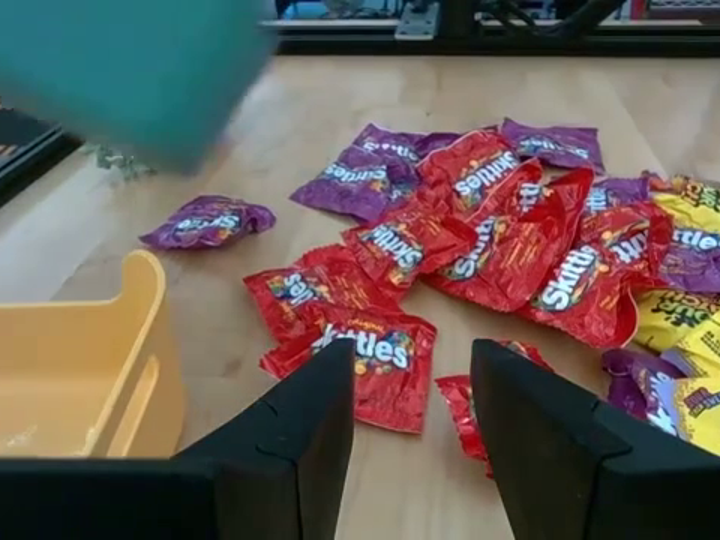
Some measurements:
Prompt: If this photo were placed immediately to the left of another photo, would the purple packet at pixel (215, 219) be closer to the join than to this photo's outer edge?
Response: no

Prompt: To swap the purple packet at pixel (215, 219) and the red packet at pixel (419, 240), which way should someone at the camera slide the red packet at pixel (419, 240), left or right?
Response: left

